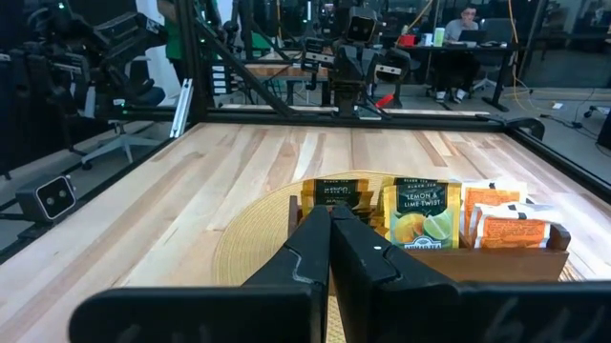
What's the minimum gripper opening that fits around the yellow sachet @ (421,205)?
(A) 11.7 centimetres
(B) 6.5 centimetres
B
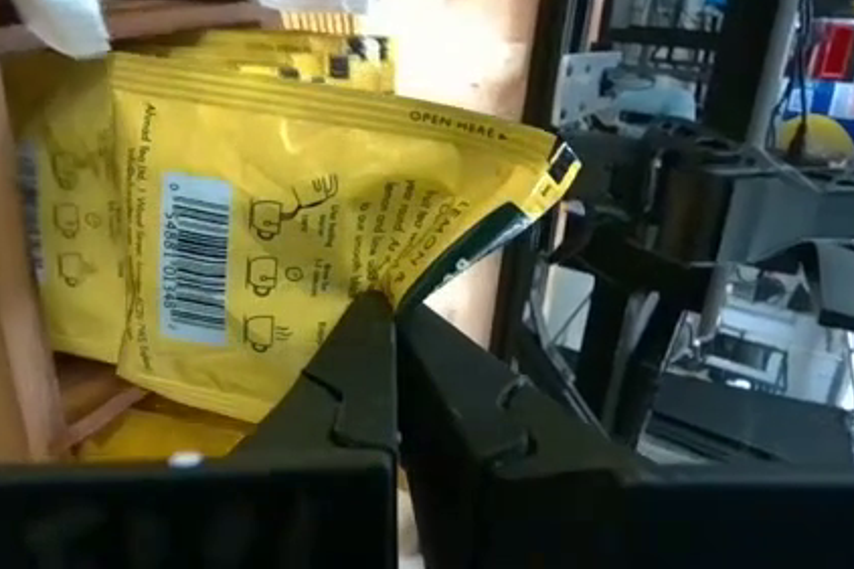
What's the minimum gripper opening that fits around the printed barcode @ (197,195), in cm?
1.2 centimetres
